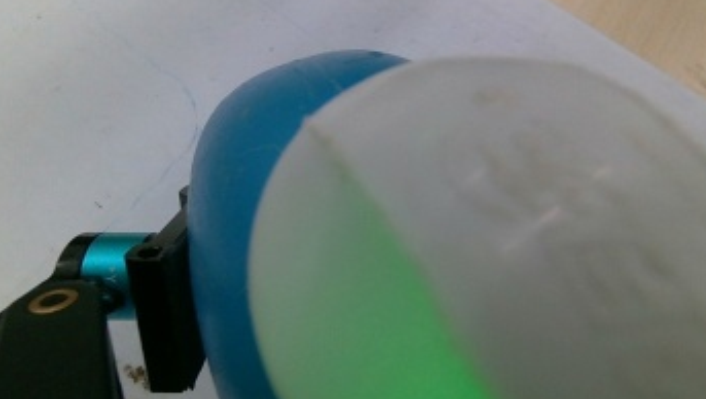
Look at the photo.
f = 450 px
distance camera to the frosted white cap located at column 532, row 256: 0.148 m
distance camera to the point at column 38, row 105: 0.236 m
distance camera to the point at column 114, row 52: 0.249 m
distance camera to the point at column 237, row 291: 0.084 m
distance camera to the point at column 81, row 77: 0.243 m
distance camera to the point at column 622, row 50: 0.274 m
